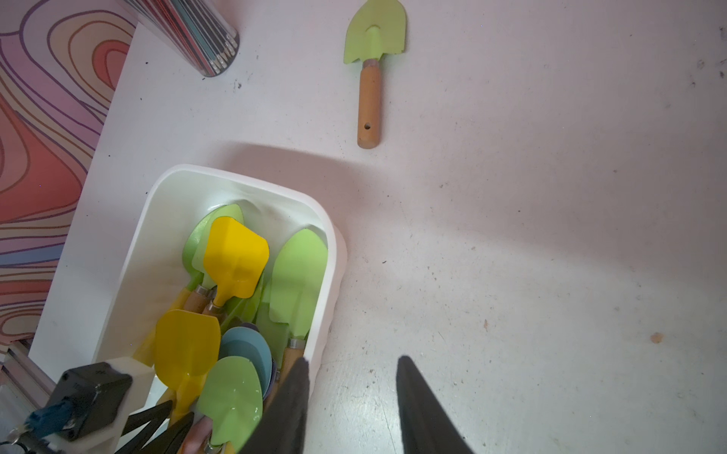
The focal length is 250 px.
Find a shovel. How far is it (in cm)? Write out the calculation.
Position in the image: (187, 331)
Edges: (182, 416), (189, 312)
Apparent span = √((189 − 182)² + (416 − 312)²) = 104 px
True span ≈ 10.6 cm
Depth = focal length × true span ÷ apparent span = 250 × 10.6 ÷ 104 = 25.5 cm
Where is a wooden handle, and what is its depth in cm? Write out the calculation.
Position in the image: (369, 90)
Edges: (368, 148), (371, 59)
Apparent span = √((371 − 368)² + (148 − 59)²) = 89 px
True span ≈ 9.3 cm
Depth = focal length × true span ÷ apparent span = 250 × 9.3 ÷ 89 = 26.1 cm
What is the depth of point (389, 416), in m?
0.236
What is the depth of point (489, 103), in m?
0.249
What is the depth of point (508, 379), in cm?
21.0
